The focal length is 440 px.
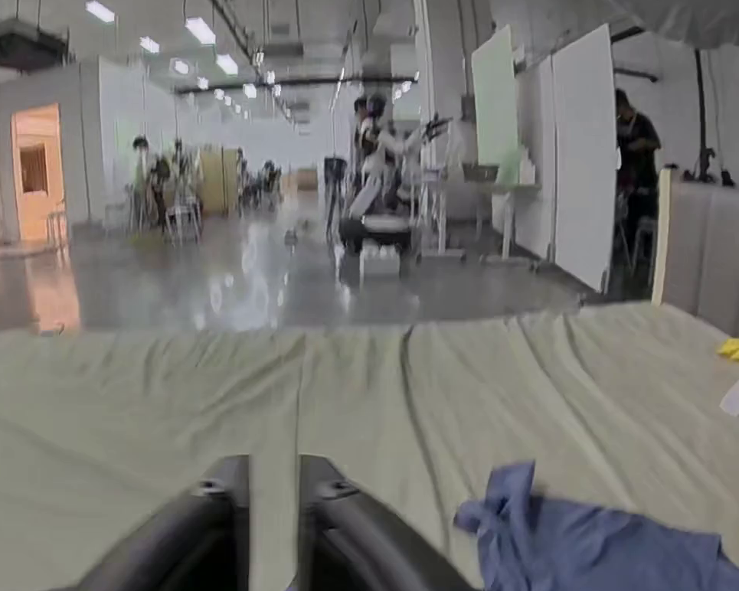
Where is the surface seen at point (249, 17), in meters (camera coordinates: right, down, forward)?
(-1.922, -4.939, 6.484)

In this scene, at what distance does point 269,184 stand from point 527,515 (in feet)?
22.070

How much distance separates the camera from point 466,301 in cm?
295.8

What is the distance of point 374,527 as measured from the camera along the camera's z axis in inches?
2.95

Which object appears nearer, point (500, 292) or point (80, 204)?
point (500, 292)

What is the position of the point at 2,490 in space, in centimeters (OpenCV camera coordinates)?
(-45.6, 27.0, 38.9)

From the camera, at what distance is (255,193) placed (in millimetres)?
6670

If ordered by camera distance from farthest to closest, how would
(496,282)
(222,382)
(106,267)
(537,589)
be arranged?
(106,267)
(496,282)
(222,382)
(537,589)

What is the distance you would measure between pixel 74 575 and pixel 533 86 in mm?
4327

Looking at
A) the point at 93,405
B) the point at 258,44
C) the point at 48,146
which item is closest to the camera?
the point at 93,405

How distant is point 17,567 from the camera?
292mm

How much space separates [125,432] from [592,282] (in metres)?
3.054

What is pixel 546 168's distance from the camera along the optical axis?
3576mm

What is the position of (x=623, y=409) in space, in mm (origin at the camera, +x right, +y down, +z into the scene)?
(441, 193, 665)

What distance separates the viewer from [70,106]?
17.668 ft

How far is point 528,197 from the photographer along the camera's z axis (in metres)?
4.044

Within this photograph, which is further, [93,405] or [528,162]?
[528,162]

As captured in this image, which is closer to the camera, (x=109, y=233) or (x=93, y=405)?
(x=93, y=405)

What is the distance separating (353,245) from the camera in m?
4.176

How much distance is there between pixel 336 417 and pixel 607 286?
2625 mm

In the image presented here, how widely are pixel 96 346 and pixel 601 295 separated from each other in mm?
3055

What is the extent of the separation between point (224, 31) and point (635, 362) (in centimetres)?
782.2

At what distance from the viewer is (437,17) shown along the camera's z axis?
5.268 meters
